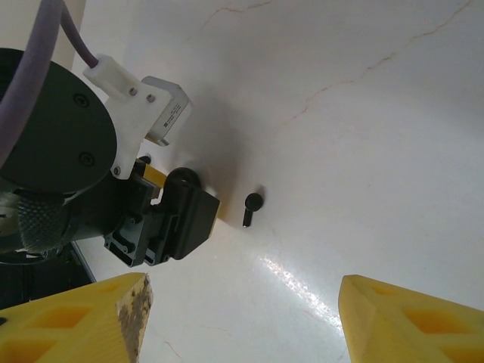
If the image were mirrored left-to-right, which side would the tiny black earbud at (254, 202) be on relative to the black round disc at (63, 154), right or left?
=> Left.
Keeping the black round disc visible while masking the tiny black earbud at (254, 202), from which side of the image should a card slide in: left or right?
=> Right.
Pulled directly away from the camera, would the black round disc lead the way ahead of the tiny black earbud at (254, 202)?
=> No.
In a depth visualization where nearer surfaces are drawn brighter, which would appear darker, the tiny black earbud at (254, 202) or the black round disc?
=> The tiny black earbud.
